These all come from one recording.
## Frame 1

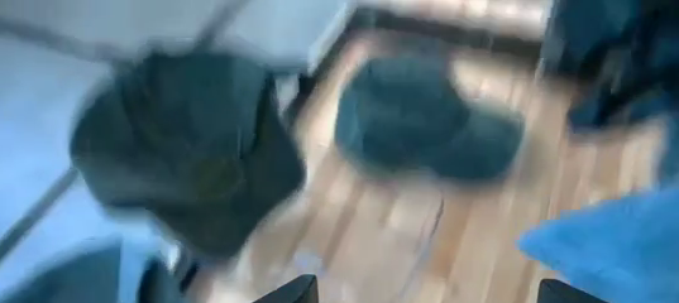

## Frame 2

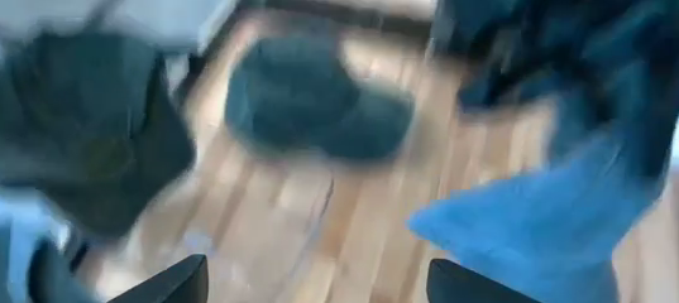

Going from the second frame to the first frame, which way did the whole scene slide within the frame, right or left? Right.
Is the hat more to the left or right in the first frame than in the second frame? Right.
